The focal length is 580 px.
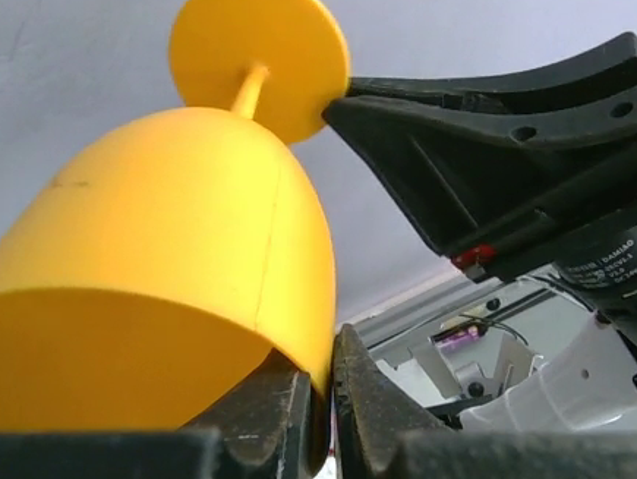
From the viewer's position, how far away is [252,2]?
22.0 cm

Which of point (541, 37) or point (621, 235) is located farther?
point (541, 37)

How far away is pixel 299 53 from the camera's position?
8.98 inches

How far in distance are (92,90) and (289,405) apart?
406 mm

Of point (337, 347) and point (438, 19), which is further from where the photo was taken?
point (438, 19)

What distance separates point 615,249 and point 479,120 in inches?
3.12

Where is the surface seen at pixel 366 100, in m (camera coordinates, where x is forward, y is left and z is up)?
(0.228, -0.019, 0.054)

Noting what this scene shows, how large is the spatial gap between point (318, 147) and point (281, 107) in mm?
277

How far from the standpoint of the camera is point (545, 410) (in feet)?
1.260

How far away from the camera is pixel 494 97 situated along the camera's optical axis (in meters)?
0.229

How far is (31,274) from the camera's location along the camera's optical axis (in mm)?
101

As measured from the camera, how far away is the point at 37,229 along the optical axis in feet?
0.365

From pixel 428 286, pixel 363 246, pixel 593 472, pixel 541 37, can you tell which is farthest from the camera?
pixel 428 286

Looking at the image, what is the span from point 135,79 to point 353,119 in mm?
264

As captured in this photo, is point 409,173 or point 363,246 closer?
point 409,173

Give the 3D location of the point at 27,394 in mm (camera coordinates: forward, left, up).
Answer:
(126, 65, -34)

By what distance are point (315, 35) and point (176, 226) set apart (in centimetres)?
13.8

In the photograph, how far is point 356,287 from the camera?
657 millimetres

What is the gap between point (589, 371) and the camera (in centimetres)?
35.4

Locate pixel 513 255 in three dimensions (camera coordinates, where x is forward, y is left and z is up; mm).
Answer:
(236, -81, -7)

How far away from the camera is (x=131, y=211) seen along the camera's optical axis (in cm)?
11.2

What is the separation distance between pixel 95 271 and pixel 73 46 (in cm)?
36.7

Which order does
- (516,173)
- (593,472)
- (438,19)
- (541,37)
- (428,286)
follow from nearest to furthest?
(593,472), (516,173), (438,19), (541,37), (428,286)
